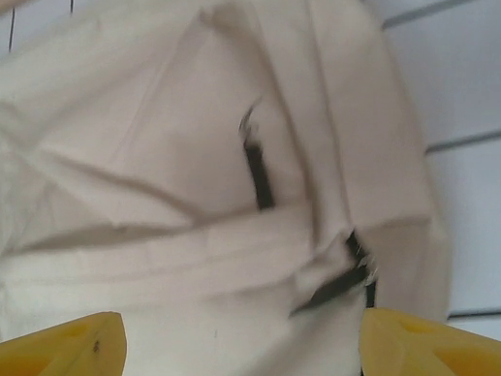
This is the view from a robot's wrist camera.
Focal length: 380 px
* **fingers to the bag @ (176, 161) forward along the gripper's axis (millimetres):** 153
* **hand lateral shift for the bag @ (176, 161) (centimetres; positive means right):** -3.8
